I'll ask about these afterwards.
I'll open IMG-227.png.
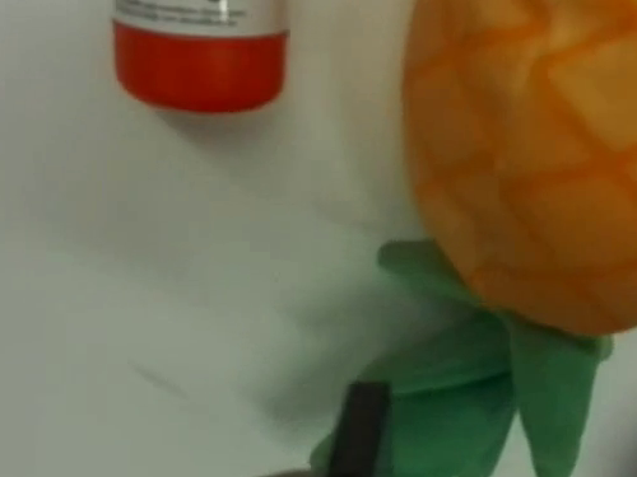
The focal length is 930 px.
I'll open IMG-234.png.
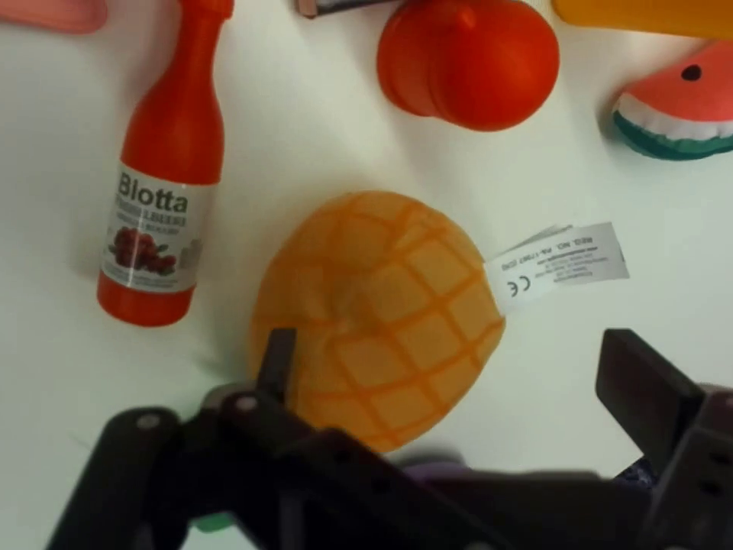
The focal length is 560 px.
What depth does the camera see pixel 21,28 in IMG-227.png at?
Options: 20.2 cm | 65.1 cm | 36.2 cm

20.2 cm

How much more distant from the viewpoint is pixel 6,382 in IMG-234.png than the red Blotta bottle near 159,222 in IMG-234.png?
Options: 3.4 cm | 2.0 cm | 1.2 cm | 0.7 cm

3.4 cm

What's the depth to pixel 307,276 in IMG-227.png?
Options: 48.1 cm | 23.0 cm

23.0 cm

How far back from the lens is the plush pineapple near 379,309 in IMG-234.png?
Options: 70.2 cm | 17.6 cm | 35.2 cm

17.6 cm

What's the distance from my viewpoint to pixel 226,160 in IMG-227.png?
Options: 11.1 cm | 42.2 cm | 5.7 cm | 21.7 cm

21.7 cm

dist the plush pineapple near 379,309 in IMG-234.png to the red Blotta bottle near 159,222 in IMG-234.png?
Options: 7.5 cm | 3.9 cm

7.5 cm

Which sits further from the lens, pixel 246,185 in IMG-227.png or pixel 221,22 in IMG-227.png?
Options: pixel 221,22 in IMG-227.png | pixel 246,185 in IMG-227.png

pixel 246,185 in IMG-227.png

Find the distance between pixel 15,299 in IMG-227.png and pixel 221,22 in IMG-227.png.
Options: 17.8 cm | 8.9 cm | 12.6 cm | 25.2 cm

8.9 cm

